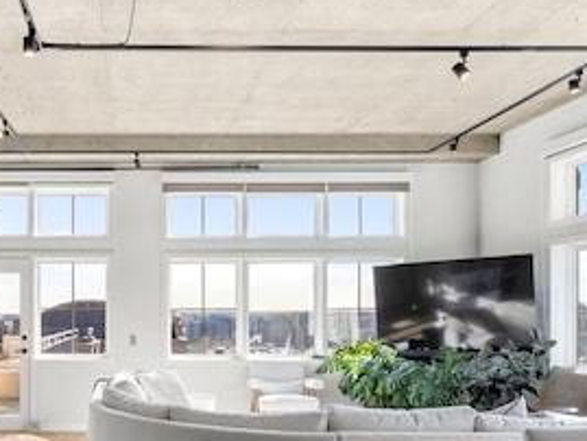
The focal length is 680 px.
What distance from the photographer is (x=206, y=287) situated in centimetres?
816

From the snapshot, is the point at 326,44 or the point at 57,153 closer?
the point at 326,44

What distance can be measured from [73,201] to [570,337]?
554 centimetres

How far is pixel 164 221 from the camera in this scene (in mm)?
8026

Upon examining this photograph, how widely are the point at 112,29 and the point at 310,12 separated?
4.23 ft

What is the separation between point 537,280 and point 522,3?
365cm

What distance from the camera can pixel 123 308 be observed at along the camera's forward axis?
7.80m

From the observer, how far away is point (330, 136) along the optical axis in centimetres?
801

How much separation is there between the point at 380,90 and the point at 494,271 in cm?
243

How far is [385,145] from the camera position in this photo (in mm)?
8139

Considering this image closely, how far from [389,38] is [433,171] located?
3.80 metres

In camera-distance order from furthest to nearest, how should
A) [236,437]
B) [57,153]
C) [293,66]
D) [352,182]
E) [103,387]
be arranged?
[352,182]
[57,153]
[293,66]
[103,387]
[236,437]

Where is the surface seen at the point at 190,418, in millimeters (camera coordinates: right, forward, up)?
(-575, 3714, -1115)

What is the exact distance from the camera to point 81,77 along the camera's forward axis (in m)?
5.47

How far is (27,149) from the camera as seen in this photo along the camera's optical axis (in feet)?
22.8

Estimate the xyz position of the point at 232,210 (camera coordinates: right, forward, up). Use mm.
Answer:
(-771, 8342, 109)

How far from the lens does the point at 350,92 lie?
21.0 ft

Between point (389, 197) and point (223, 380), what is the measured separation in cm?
302

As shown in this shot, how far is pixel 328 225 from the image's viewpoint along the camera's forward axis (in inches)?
337

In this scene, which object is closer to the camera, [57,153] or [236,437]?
[236,437]

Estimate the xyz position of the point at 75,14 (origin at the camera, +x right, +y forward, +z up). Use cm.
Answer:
(-139, 430, 130)

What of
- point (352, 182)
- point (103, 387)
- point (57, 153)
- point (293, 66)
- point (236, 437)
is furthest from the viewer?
point (352, 182)

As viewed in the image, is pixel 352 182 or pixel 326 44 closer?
pixel 326 44
